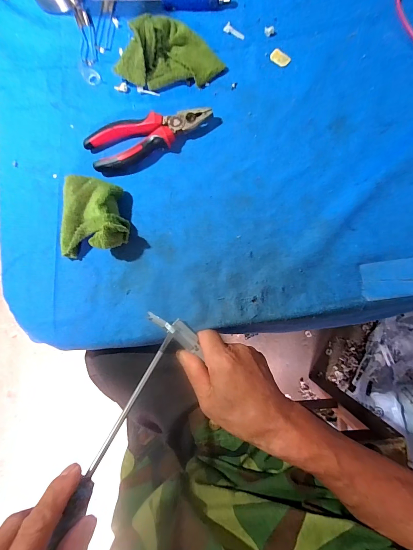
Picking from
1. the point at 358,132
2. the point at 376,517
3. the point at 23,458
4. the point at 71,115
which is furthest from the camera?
the point at 23,458

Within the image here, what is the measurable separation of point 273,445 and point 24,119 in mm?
496

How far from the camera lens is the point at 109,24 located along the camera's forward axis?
1.294 ft

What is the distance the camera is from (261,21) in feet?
1.23

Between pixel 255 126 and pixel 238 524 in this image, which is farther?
pixel 255 126

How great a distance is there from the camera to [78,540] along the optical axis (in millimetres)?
211

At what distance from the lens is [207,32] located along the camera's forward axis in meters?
0.38

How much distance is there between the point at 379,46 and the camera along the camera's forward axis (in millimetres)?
358

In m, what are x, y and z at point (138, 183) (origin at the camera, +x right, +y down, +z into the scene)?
(-0.086, -0.116, 0.365)

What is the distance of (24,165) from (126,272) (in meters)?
0.20

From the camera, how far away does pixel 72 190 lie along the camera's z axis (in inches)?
13.19

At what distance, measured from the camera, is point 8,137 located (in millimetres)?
386

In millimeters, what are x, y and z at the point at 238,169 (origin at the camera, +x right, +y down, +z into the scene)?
(40, -130, 357)

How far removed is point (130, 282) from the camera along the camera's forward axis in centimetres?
34.9

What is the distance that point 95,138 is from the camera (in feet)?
1.18

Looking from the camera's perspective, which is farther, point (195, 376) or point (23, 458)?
point (23, 458)

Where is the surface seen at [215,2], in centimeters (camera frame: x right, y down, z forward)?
(1.2, -35.6, 37.5)

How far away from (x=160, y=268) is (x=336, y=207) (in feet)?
0.72

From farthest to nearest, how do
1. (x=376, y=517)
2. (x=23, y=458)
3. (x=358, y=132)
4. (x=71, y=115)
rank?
(x=23, y=458) → (x=71, y=115) → (x=358, y=132) → (x=376, y=517)

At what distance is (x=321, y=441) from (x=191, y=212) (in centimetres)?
28.1

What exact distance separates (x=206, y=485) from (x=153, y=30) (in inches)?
21.18

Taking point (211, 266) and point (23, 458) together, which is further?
point (23, 458)

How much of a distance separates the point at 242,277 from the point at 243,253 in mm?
29
